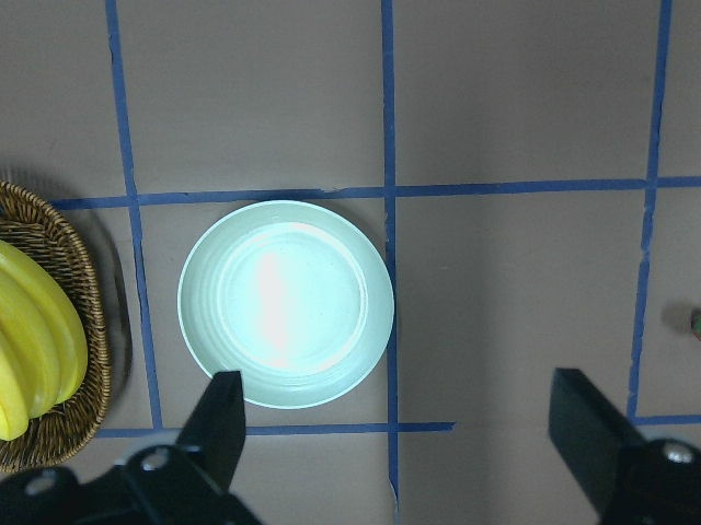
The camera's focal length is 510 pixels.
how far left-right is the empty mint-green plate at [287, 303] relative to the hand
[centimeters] Left by 8.7cm.
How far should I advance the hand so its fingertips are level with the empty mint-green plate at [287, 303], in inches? 12.6in.
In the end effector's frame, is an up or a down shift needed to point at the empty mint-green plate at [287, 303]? Down.
